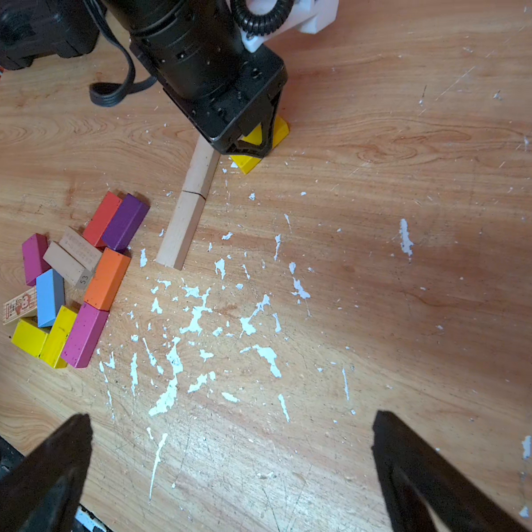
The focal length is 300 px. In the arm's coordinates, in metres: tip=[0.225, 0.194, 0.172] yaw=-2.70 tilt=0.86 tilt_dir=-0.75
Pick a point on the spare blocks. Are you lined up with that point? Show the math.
Spare blocks: pixel (74, 280)
Going straight down, the gripper lands at: (315, 392)
Gap right in the picture ≈ -0.261 m
Gap up in the picture ≈ 0.103 m
Picture right, in the arm's axes = (cos(yaw), sin(yaw)) = (cos(-2.70), sin(-2.70)) = (-0.904, -0.427)
Picture up, in the arm's axes = (-sin(yaw), cos(yaw)) = (0.427, -0.904)
Move = gap right * picture right + gap up * picture up = -0.261 * (-0.904, -0.427) + 0.103 * (0.427, -0.904) = (0.280, 0.018) m
New position = tip + move = (0.225, 0.194) + (0.280, 0.018) = (0.505, 0.212) m
Length of the move = sqrt(0.280^2 + 0.018^2) = 0.281 m
Lined up (within 0.02 m)? 0.281 >= 0.02, so no
